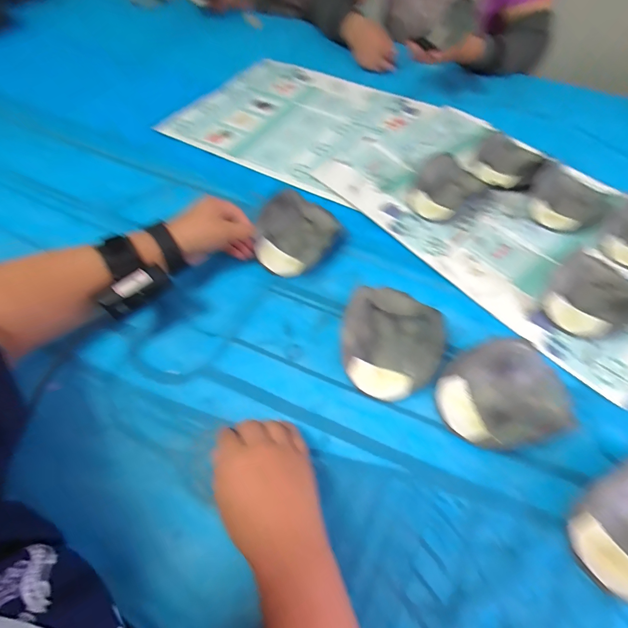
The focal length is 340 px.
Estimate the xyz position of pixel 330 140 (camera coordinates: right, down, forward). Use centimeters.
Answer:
(3.3, -34.2, 68.2)

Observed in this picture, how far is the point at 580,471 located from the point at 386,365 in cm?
20.6

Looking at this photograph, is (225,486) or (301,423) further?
(301,423)

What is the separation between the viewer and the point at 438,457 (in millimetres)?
352

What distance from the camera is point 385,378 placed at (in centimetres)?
38.7

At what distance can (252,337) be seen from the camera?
426 mm

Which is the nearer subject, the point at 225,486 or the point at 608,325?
the point at 225,486

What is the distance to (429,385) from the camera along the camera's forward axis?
0.380 metres

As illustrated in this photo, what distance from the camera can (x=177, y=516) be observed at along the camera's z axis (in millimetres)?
316

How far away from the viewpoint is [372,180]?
0.618 meters

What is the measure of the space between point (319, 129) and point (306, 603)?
73.4 centimetres

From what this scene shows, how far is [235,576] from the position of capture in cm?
28.3

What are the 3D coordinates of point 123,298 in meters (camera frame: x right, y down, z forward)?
(-0.202, -0.016, 0.364)

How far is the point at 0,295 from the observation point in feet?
1.179

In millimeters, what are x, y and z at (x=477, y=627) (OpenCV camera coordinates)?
(133, 255, 278)

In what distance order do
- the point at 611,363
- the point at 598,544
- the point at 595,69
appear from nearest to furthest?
the point at 598,544 → the point at 611,363 → the point at 595,69

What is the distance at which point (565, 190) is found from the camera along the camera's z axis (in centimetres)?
55.9

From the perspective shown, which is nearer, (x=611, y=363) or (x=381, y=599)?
(x=381, y=599)

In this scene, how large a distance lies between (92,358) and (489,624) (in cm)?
46.7

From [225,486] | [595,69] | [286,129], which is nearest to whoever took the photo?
[225,486]

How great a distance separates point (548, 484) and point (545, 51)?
1.123 meters

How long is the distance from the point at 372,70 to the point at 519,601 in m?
1.096

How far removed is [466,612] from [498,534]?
69 millimetres
